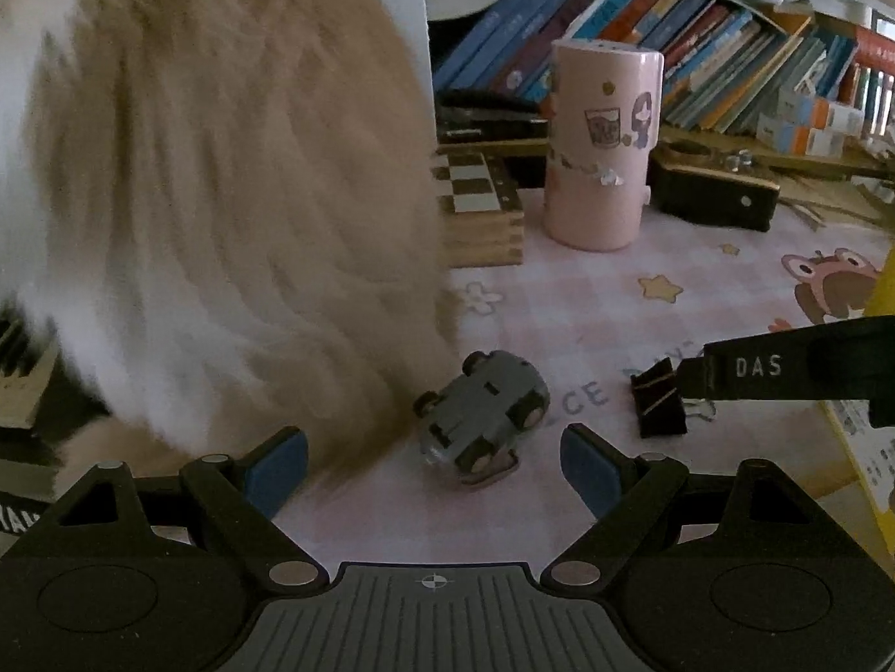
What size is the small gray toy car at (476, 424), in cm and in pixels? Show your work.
Real span ≈ 6.3 cm
Edges: (431, 463), (538, 372)
Span in the image = √((538 - 431)² + (463 - 372)²) = 140 px
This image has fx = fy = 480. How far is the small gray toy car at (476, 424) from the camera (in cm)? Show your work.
Distance from the camera = focal length · real span / span in the image = 480 · 6.3 / 140 = 21.6 cm
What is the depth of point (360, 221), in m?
0.185
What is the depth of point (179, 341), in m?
0.164
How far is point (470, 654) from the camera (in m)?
0.046
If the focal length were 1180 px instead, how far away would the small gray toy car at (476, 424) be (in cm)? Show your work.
Distance from the camera = focal length · real span / span in the image = 1180 · 6.3 / 140 = 53.1 cm
